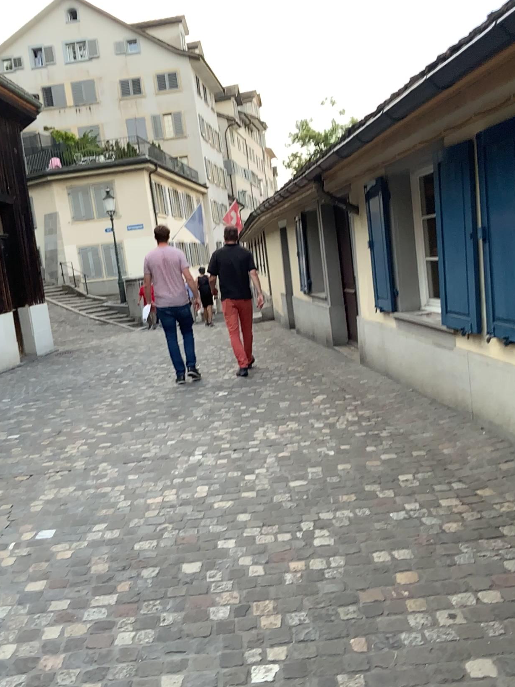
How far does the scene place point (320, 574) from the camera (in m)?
2.85

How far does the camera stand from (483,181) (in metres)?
4.08

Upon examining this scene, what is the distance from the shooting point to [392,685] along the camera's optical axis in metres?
2.14

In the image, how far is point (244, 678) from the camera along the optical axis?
2.25 metres

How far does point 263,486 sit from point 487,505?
49.4 inches

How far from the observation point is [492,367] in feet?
14.5

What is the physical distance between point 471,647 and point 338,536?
3.18ft

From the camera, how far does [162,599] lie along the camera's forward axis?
110 inches

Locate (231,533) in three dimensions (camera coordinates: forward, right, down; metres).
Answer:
(3.35, -0.13, 0.95)

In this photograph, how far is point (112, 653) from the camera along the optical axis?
2.47 metres

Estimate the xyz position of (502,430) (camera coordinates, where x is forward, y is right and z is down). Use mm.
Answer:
(4311, 1559, 550)

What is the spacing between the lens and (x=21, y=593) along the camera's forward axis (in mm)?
2973

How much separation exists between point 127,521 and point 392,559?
148cm

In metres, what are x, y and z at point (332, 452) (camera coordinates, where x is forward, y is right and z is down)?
(4.45, 0.49, 0.72)

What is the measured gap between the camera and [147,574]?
119 inches
